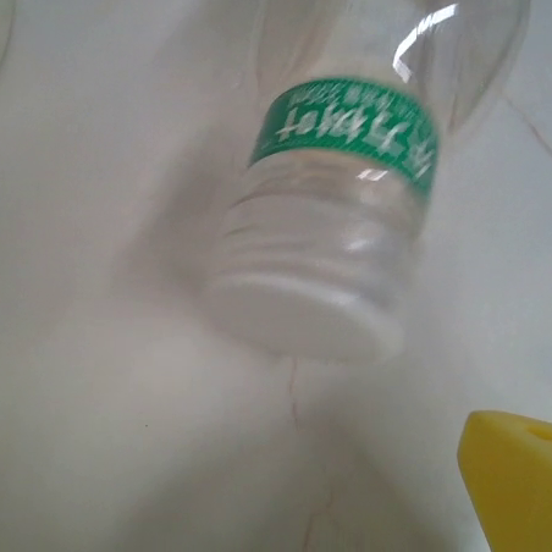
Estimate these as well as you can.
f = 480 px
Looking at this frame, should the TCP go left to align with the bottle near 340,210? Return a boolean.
false
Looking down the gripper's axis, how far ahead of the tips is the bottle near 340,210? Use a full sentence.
Along where the gripper points, the separation between its tips and the bottle near 340,210 is 1.2 cm.
